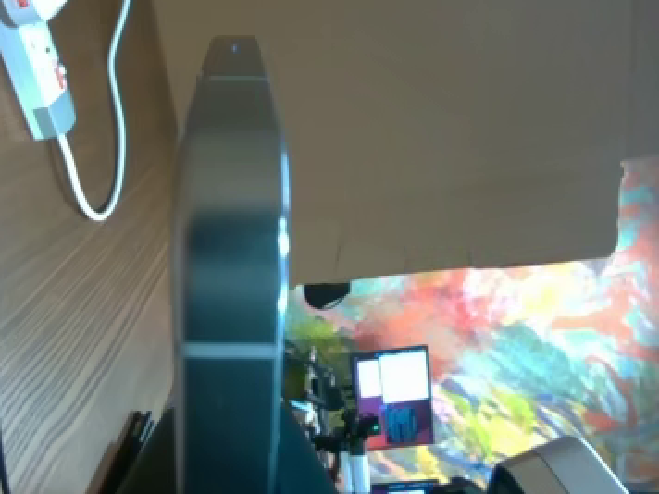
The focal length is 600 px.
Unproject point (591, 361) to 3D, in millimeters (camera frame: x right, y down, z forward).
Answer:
(1045, 464, 2664)

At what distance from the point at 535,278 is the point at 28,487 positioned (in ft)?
7.62

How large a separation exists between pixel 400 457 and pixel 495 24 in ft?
7.42

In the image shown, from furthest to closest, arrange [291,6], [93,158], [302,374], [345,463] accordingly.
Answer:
[302,374], [345,463], [291,6], [93,158]

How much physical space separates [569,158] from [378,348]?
176.0 centimetres

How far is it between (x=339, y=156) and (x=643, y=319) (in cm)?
210.4

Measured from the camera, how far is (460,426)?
275.4 cm

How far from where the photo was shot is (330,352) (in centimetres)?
258.3

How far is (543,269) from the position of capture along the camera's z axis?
8.249 ft

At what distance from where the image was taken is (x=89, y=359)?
56.4cm

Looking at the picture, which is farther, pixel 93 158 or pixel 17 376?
pixel 93 158

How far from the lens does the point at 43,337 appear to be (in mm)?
484

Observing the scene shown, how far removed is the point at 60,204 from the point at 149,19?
404mm

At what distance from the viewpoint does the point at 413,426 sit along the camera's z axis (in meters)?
2.58

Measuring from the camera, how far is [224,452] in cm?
6.0

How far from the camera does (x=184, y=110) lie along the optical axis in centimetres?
90.3

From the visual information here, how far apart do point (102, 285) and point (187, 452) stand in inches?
23.44

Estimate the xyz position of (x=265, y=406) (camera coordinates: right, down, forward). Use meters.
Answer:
(-0.006, 0.016, 0.059)

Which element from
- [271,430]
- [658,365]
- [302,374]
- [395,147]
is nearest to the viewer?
[271,430]

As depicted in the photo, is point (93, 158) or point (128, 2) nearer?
point (93, 158)

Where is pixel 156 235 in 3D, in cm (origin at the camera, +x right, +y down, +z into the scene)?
(-23.4, -1.5, 78.5)

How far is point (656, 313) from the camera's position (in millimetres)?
2601

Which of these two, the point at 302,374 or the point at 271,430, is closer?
the point at 271,430
